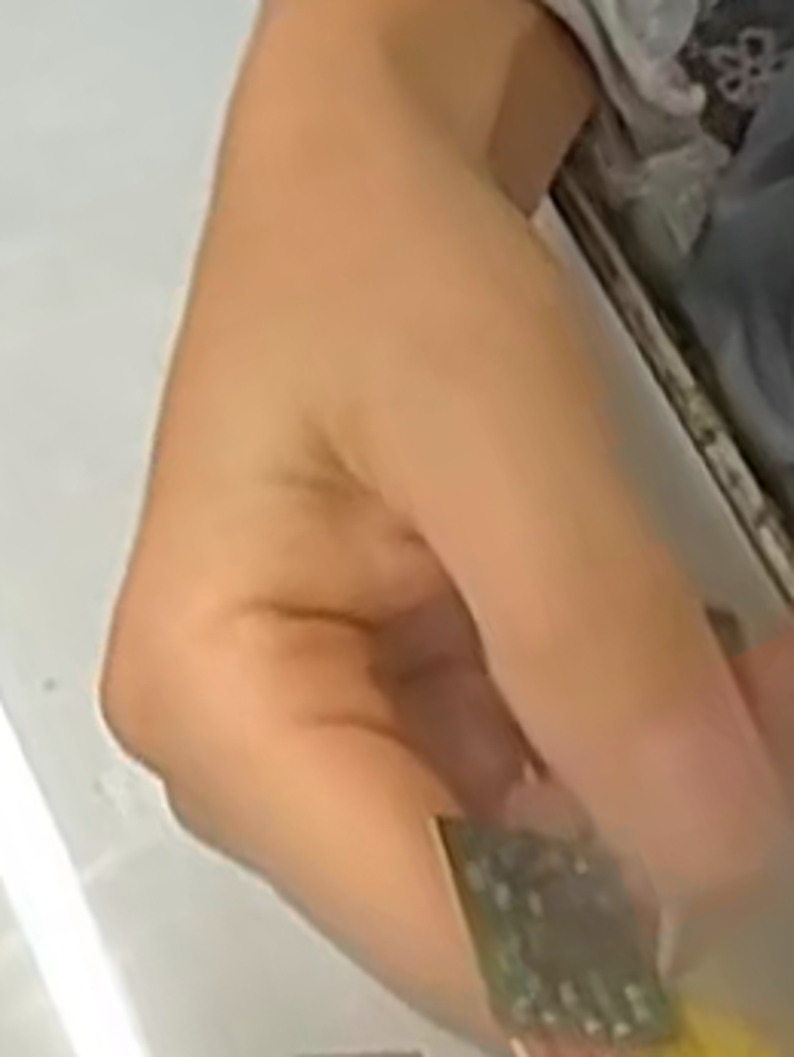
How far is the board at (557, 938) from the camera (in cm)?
17.5
